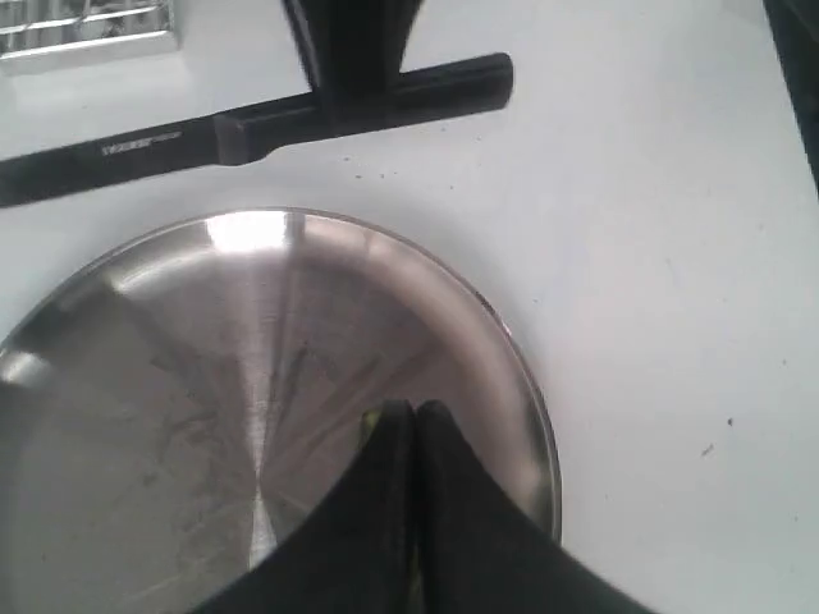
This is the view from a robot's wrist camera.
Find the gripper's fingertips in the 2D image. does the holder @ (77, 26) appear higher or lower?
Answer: higher
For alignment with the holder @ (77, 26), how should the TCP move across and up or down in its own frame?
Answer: 19.6 cm to the left; 8.0 cm up
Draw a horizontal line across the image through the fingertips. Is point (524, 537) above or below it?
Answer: below
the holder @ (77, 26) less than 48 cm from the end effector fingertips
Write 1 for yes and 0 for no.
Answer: 1
